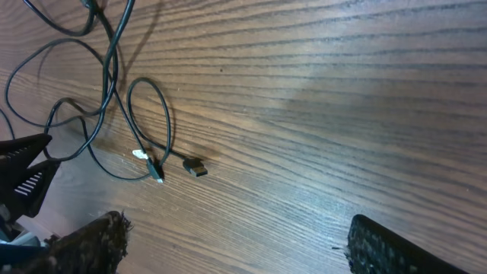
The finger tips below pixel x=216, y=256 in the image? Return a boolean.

False

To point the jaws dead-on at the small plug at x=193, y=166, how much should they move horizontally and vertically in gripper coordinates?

Left by 0.046 m; down by 0.053 m

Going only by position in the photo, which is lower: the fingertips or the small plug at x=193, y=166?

The fingertips

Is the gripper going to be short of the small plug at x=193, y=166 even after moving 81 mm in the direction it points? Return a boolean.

True

